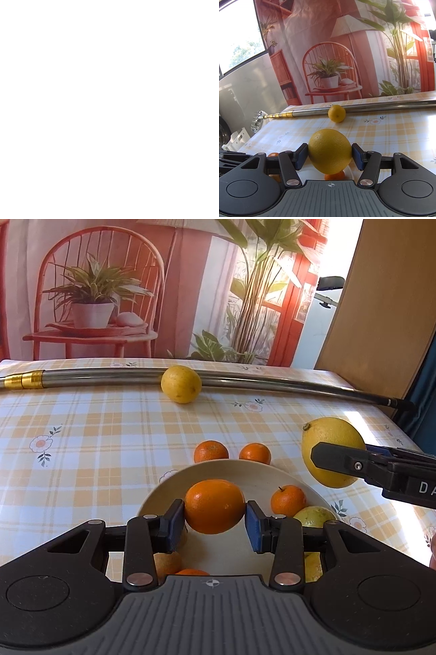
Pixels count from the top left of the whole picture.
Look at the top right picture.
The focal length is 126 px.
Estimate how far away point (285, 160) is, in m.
0.081
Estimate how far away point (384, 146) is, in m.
0.252
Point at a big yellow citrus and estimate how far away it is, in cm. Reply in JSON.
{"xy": [330, 151], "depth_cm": 11.4}
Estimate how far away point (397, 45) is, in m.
0.542
